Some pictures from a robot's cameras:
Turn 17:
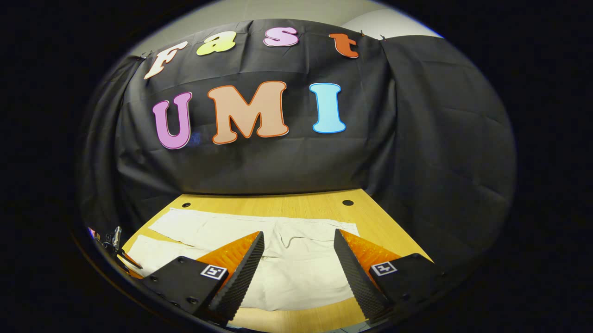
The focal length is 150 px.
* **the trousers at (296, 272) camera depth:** 288 millimeters
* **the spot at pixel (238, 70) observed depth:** 498 millimeters
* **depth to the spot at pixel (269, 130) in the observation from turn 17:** 620 millimeters
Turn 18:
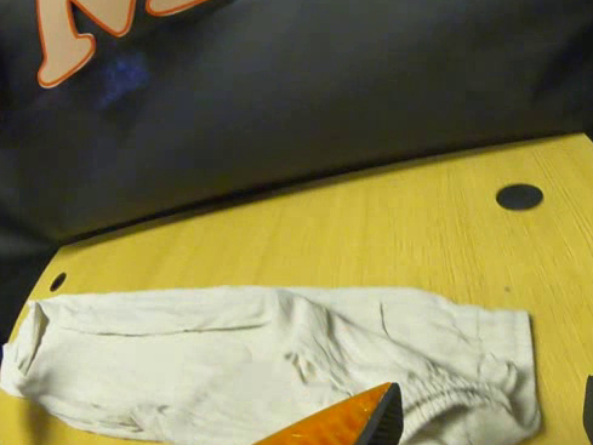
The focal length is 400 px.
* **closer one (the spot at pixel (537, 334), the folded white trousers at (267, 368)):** the spot at pixel (537, 334)
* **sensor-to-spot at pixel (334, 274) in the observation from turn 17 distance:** 271 millimeters
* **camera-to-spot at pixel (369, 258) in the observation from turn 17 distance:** 86 millimeters
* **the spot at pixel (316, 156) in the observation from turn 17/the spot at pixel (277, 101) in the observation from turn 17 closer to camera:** the spot at pixel (277, 101) in the observation from turn 17
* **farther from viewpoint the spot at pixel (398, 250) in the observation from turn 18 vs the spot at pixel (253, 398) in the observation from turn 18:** the spot at pixel (398, 250) in the observation from turn 18
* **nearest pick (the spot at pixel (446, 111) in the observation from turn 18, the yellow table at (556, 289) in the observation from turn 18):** the yellow table at (556, 289) in the observation from turn 18
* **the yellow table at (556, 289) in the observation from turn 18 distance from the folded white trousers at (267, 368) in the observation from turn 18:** 261 millimeters
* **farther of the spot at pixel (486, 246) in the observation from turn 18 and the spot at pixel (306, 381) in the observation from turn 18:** the spot at pixel (486, 246) in the observation from turn 18
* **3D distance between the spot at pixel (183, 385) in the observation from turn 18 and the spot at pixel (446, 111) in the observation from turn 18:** 464 millimeters
